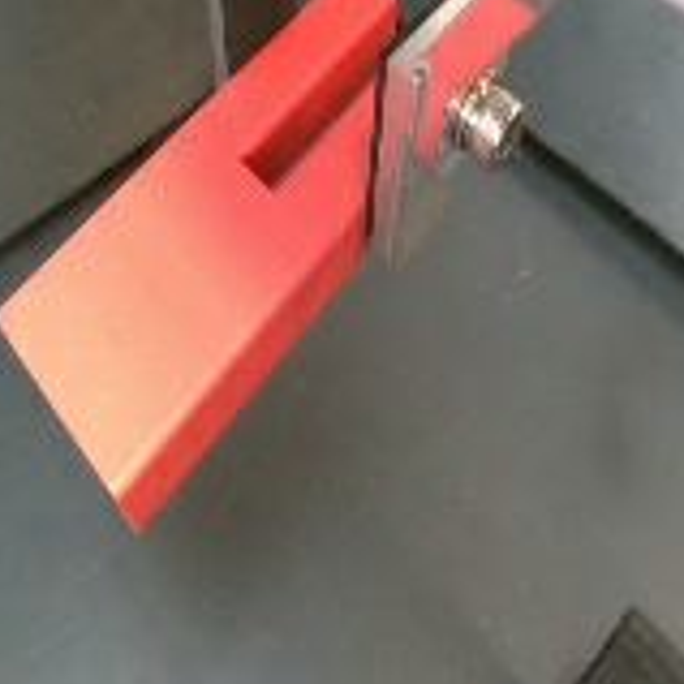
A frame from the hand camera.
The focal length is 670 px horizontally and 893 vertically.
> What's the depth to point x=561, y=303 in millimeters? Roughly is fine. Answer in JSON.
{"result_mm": 257}
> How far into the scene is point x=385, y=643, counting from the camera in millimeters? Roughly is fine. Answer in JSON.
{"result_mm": 198}
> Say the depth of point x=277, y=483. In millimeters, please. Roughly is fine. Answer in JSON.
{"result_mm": 215}
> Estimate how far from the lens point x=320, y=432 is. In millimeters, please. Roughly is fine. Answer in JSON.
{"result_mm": 224}
